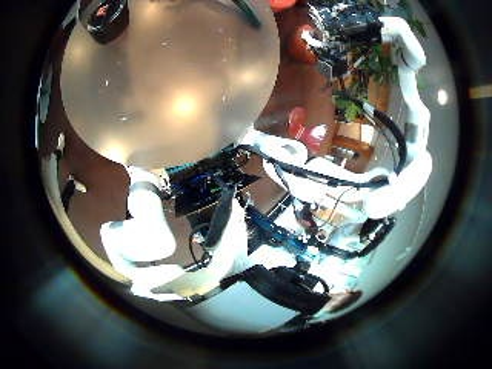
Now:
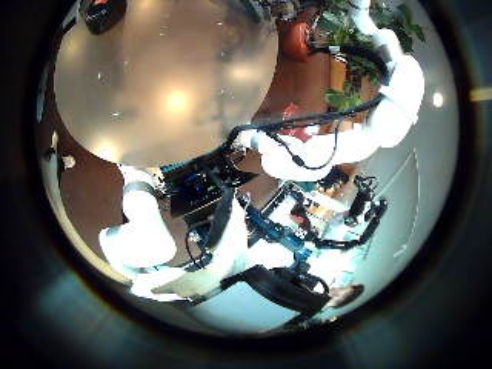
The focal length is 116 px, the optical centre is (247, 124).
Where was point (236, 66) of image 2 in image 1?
[238, 71]
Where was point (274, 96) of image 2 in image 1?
[280, 97]
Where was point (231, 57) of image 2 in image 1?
[233, 63]
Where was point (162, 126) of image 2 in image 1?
[168, 130]
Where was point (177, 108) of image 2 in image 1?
[182, 112]
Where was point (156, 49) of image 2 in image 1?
[160, 58]
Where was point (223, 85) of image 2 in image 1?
[226, 91]
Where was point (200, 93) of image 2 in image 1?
[204, 97]
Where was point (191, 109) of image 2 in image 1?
[195, 114]
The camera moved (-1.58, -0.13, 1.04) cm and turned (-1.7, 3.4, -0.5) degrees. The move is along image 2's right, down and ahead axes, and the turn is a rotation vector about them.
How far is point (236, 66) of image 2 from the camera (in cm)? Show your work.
Match in image 1: (238, 71)
Lens distortion: small
Without the rotation = (238, 71) rotated by (1.7, -3.4, 0.5) degrees = (231, 66)
Shift in x = 231 - 236 = -5 px, too small to triangulate
Depth by eye ~ 38.7 cm
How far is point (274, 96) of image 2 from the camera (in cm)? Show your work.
Match in image 1: (280, 97)
Lens distortion: small
Without the rotation = (280, 97) rotated by (1.7, -3.4, 0.5) degrees = (273, 94)
Shift in y = 94 - 96 = -2 px, too small to triangulate
Depth by eye ~ 186.6 cm
